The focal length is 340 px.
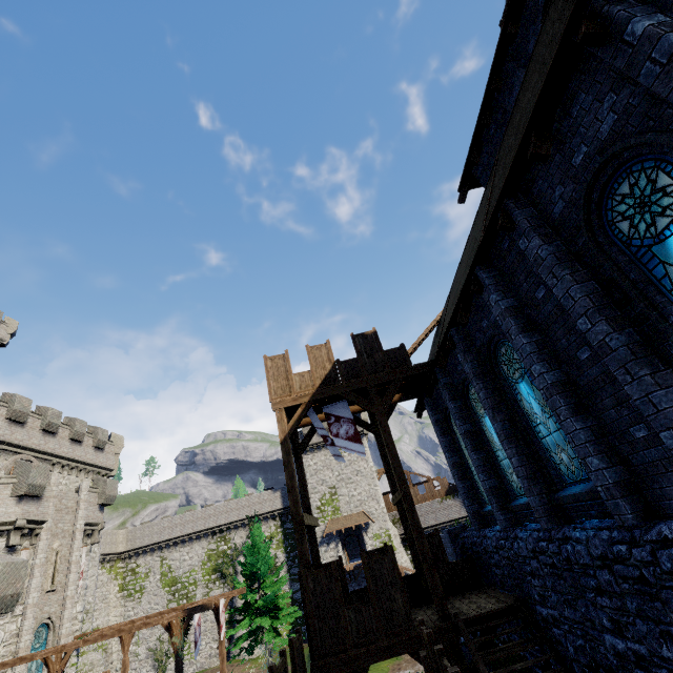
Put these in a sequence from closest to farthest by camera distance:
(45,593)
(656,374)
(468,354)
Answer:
(656,374), (468,354), (45,593)

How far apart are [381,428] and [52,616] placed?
82.5ft

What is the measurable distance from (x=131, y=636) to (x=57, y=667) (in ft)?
19.1

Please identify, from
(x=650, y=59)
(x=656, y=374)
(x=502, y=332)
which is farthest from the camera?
(x=502, y=332)

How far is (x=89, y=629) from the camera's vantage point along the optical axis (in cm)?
2731

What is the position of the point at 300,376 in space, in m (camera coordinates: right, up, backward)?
(-1.53, -1.70, -14.15)

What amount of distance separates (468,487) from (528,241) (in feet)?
37.2

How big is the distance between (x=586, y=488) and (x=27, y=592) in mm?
28891

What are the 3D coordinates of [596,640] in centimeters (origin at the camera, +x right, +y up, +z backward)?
(540, -632, -699)

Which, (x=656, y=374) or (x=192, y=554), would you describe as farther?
(x=192, y=554)

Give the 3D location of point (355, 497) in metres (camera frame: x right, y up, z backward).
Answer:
(2.45, -20.36, -42.44)

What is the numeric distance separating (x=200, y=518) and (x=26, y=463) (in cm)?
2879

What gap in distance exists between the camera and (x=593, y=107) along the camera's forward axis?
4.99 metres

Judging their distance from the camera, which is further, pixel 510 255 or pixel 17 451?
pixel 17 451

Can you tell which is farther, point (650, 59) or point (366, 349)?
point (366, 349)

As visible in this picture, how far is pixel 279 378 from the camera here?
1420cm

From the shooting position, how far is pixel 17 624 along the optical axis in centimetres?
1886

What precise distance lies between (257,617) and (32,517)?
52.1 ft

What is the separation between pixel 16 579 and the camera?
14375 mm

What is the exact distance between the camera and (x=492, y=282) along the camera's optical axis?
8.26 m

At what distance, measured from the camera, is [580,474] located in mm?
7332

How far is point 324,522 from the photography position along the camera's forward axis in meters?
41.3

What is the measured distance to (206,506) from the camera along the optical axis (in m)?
49.4
